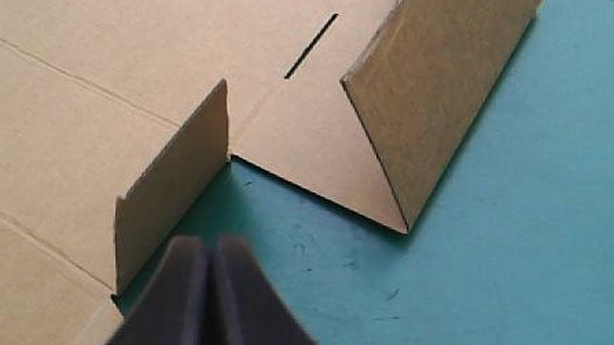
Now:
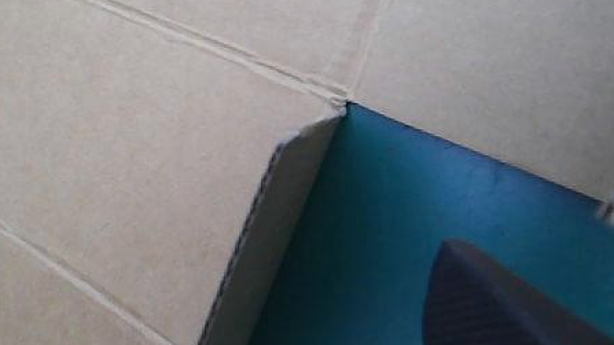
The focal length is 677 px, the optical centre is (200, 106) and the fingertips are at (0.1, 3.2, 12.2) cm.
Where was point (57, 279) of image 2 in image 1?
[7, 232]
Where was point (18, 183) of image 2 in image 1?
out of view
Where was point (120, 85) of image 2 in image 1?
[92, 130]
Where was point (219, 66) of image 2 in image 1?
[161, 129]
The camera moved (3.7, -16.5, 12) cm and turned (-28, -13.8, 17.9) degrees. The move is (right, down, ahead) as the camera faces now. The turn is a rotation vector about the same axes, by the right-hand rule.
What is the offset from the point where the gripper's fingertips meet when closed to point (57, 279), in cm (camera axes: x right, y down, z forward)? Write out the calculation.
Same point in image 1: (7, 232)
Lens distortion: small
With the camera's turn undone = (7, 232) rotated by (28, 13.8, -17.9) degrees = (169, -74)
Parallax in y = -74 - 279 = -353 px
Pixels from centre = -74 - 106 = -180 px
Depth = (focal length * move down - pixels from centre * move ahead) / parallax = (677 * (-16.5) - (-180) * 12) / (-353) = (-11170.5 - (-2160)) / (-353) = -9010.5 / (-353) = 25.5 cm
Right of the camera = (x - centre x) * depth / focal length = (57 - 200) * 25.5 / 677 = -5.4 cm
Down from the camera = (y - centre y) * depth / focal length = (279 - 106) * 25.5 / 677 = 6.5 cm
Offset = (right, down, depth) - fingertips = (-5.4, 6.5, 25.5) - (0.1, 3.2, 12.2) = (-5.5, 3.3, 13.3) cm
Is that point where the fingertips would close? no
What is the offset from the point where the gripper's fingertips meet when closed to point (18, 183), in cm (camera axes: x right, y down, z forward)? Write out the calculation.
Same point in image 1: out of view, so can't triangulate
Estimated depth ≈ 27.0 cm
Right of the camera = (x - centre x) * depth / focal length = (18 - 200) * 27.0 / 677 = -7.3 cm
Down from the camera = (y - centre y) * depth / focal length = (183 - 106) * 27.0 / 677 = 3.1 cm
Offset = (right, down, depth) - fingertips = (-7.3, 3.1, 27.0) - (0.1, 3.2, 12.2) = (-7.4, -0.1, 14.8) cm
Is that point where the fingertips would close? no
